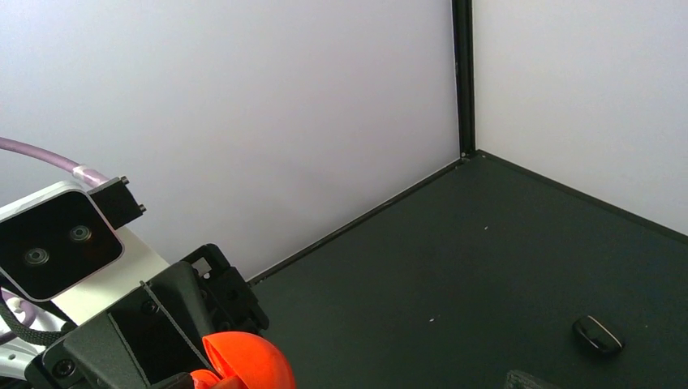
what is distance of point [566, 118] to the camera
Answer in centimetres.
Around 65.5 centimetres
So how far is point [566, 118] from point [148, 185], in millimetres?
Around 765 millimetres
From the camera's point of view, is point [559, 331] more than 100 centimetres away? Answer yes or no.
No
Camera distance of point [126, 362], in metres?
Around 0.131 metres
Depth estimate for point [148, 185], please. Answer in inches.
Around 23.3 inches
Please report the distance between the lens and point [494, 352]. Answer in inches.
Around 19.2 inches
